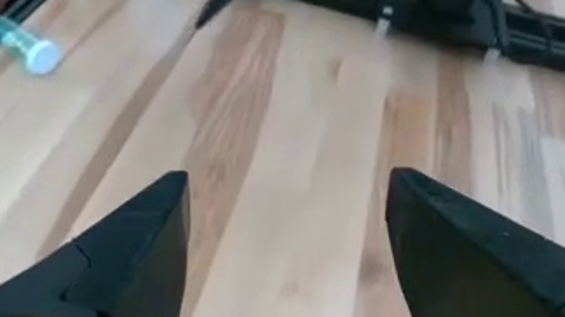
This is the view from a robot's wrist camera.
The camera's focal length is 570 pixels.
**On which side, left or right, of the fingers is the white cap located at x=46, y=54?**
Left.

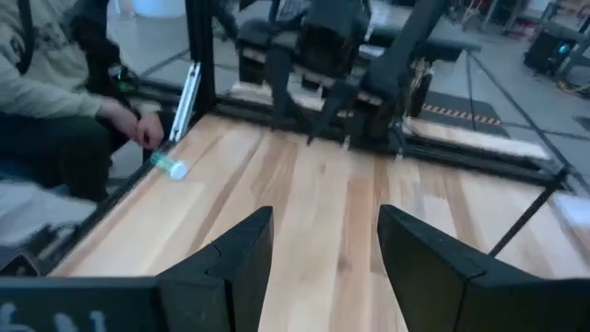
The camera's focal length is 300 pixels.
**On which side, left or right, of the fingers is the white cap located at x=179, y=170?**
Left.

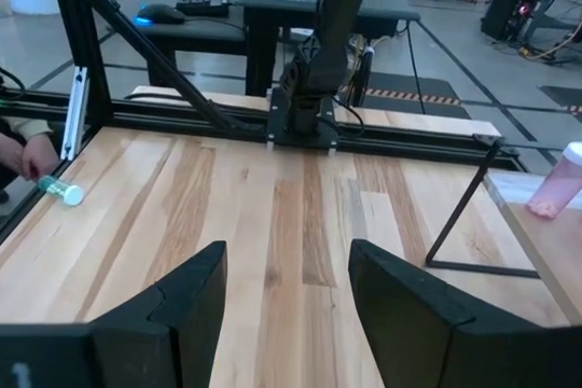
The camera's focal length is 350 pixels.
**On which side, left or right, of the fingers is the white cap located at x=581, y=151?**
Right.

